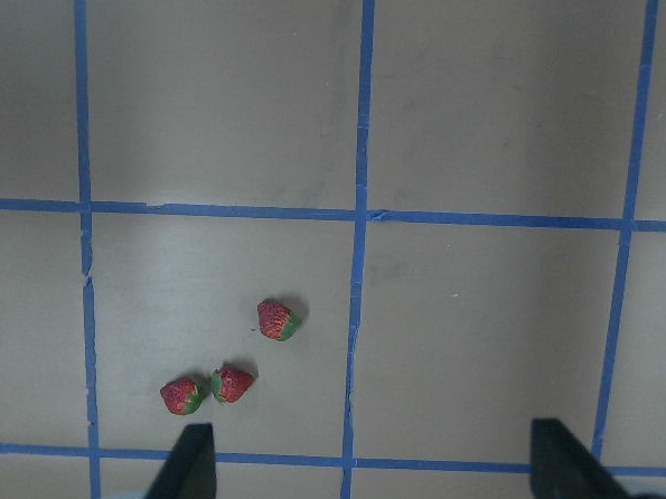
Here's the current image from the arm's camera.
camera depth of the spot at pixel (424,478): 0.502 m
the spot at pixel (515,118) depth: 0.444 m
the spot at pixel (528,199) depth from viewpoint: 0.456 m
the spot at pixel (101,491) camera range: 0.506 m
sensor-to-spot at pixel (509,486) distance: 0.503 m
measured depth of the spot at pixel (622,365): 0.482 m
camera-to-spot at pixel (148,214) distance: 0.460 m
